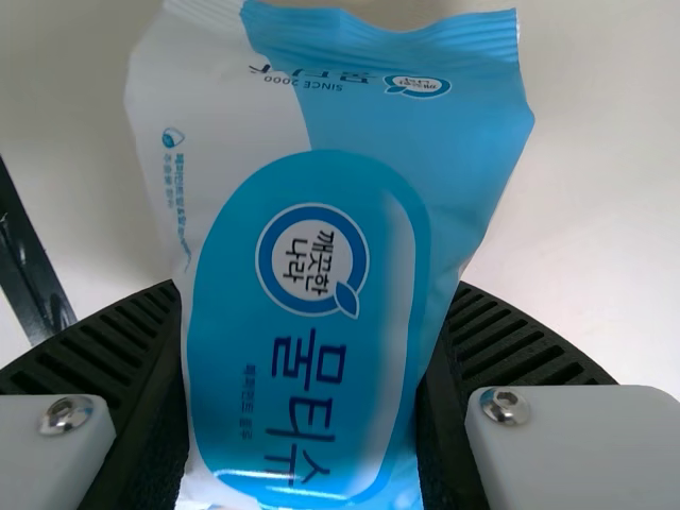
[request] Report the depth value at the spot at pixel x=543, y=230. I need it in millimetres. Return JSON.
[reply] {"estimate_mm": 135}
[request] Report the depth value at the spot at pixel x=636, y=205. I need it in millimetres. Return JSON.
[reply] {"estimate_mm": 134}
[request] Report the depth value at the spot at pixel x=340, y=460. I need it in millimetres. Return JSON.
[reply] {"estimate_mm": 80}
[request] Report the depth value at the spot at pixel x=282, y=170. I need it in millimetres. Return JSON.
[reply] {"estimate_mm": 74}
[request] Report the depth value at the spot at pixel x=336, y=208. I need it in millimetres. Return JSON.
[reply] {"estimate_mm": 74}
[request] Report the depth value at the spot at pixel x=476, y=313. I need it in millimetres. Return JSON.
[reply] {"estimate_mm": 93}
